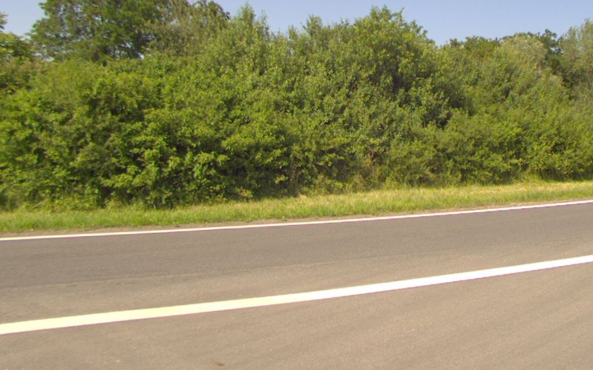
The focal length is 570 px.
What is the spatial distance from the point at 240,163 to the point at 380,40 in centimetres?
820

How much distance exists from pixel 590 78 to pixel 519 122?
107 feet

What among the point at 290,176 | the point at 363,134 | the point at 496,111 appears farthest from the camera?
the point at 496,111

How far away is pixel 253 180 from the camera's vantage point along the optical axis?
15.5 metres

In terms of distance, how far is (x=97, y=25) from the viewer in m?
41.3

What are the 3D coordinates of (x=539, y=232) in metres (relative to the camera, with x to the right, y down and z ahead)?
(3.93, 0.74, 8.97)

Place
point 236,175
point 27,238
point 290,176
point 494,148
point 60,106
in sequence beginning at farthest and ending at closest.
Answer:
point 494,148, point 290,176, point 236,175, point 60,106, point 27,238

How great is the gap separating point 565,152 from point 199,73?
15603 millimetres

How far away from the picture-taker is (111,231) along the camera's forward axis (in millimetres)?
10009

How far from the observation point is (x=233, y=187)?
1492 centimetres

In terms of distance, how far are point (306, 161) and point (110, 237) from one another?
26.9ft

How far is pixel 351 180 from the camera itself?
1746 centimetres

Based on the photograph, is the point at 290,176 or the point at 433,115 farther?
the point at 433,115

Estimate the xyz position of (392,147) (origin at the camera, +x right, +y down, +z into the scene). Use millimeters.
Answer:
(3221, -1226, 18756)

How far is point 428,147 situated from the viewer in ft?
63.1

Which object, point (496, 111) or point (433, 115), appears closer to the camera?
point (433, 115)

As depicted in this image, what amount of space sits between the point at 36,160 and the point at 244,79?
7.61 m

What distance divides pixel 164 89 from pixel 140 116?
1188 mm

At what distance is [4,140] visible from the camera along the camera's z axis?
13420mm

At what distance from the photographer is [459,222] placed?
10.3 m

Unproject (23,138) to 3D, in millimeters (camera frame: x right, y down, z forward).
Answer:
(-6227, -1062, 13433)

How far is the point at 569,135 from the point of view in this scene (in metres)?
23.1
